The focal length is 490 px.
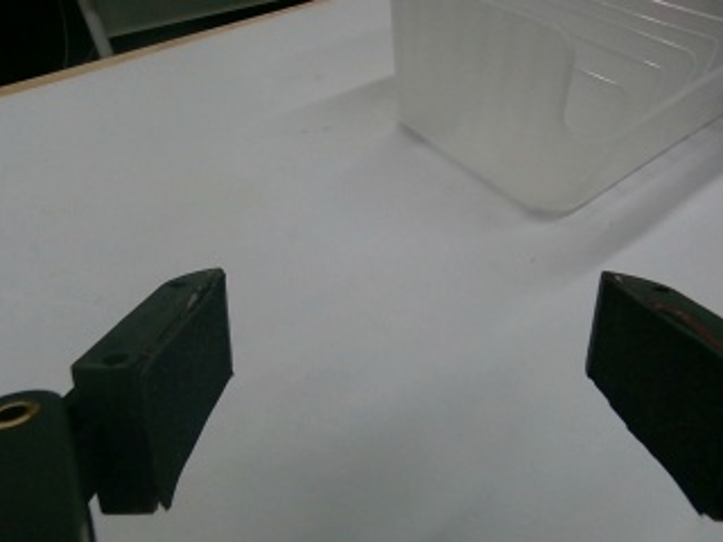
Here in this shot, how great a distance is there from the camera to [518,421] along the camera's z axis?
0.583 ft

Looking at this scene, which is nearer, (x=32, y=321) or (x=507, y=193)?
(x=32, y=321)

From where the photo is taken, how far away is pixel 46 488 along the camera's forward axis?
5.0 cm

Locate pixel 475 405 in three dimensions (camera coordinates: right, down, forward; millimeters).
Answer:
(43, 50, 183)

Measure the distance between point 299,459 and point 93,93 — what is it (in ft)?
1.03

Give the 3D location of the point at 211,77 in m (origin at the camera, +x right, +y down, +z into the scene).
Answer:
(-0.111, -0.143, 0.362)

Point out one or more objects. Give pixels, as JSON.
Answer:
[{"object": "translucent ribbed plastic tray", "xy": [572, 91]}]

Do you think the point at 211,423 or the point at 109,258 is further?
the point at 109,258

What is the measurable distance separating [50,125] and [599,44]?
38.4 cm

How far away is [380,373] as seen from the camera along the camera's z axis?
0.631ft

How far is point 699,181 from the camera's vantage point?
0.879 ft

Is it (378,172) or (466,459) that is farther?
(378,172)

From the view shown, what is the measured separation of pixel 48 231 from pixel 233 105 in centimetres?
14.5

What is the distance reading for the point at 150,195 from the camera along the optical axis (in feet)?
0.89

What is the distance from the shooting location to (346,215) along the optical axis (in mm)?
255

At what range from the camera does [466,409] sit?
0.595ft

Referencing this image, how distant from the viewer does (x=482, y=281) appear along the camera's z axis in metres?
0.22

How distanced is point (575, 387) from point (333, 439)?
9.4 cm
